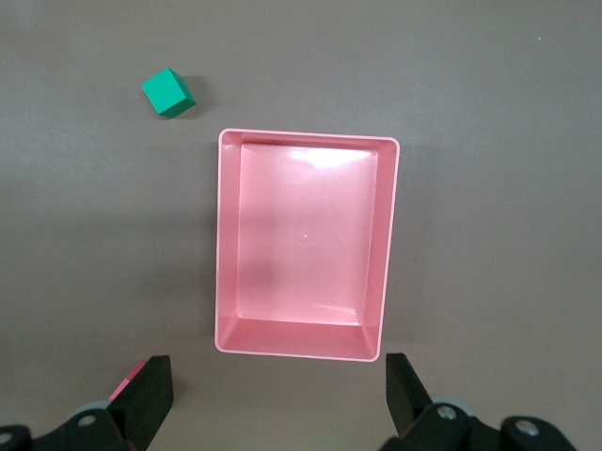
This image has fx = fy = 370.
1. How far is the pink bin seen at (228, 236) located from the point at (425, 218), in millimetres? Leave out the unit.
321
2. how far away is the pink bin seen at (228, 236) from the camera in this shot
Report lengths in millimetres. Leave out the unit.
567
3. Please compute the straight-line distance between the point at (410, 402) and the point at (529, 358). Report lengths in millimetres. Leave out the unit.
653
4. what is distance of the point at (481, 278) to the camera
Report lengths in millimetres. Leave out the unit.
611
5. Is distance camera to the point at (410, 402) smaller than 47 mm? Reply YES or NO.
NO
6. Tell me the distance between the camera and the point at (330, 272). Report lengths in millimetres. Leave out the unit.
618
